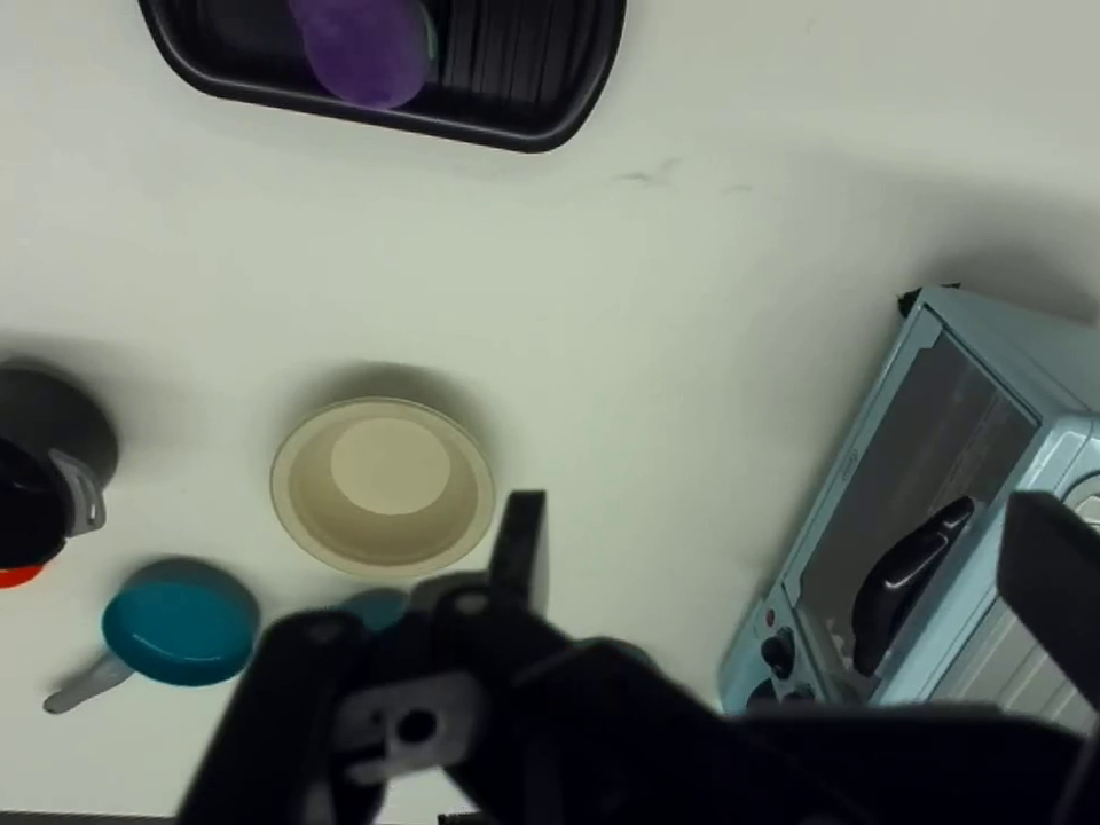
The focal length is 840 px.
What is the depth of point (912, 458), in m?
0.551
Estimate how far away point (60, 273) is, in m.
0.540
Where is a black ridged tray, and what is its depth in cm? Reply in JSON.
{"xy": [527, 49], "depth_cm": 48.7}
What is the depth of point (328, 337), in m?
0.579
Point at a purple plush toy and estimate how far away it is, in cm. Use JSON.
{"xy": [364, 36], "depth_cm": 42.6}
